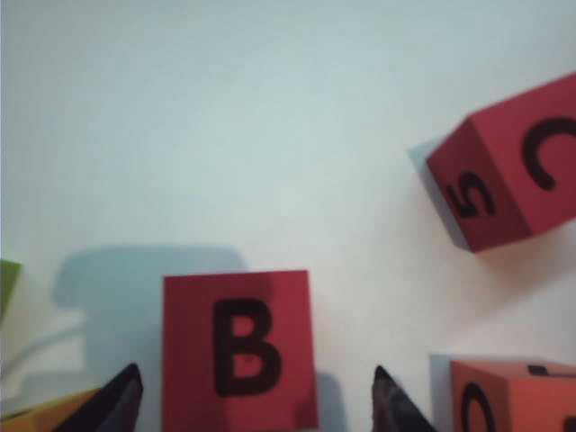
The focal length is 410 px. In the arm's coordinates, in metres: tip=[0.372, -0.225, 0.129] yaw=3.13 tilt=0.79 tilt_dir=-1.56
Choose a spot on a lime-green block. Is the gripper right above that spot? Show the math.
Lime-green block: pixel (11, 269)
Going straight down, the gripper lands at: (268, 367)
Error right in the picture ≈ -0.119 m
Error up in the picture ≈ 0.035 m
Picture right, in the arm's axes = (cos(yaw), sin(yaw)) = (cos(3.13), sin(3.13)) = (-1.000, 0.012)
Picture up, in the arm's axes = (-sin(yaw), cos(yaw)) = (-0.012, -1.000)
Move = error right × picture right + error up × picture up = -0.119 × (-1.000, 0.012) + 0.035 × (-0.012, -1.000) = (0.119, -0.036) m
New position = tip + move = (0.372, -0.225) + (0.119, -0.036) = (0.491, -0.261) m
Length of the move = √(0.119² + (-0.036)²) = 0.124 m
Lined up (within 0.02 m)? 0.124 ≥ 0.02, so no
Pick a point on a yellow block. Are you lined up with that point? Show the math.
Yellow block: pixel (42, 418)
Going straight down, the gripper lands at: (268, 367)
Error right in the picture ≈ -0.074 m
Error up in the picture ≈ -0.019 m
Picture right, in the arm's axes = (cos(yaw), sin(yaw)) = (cos(3.13), sin(3.13)) = (-1.000, 0.012)
Picture up, in the arm's axes = (-sin(yaw), cos(yaw)) = (-0.012, -1.000)
Move = error right × picture right + error up × picture up = -0.074 × (-1.000, 0.012) + (-0.019) × (-0.012, -1.000) = (0.074, 0.018) m
New position = tip + move = (0.372, -0.225) + (0.074, 0.018) = (0.446, -0.207) m
Length of the move = √(0.074² + 0.018²) = 0.076 m
Lined up (within 0.02 m)? 0.076 ≥ 0.02, so no
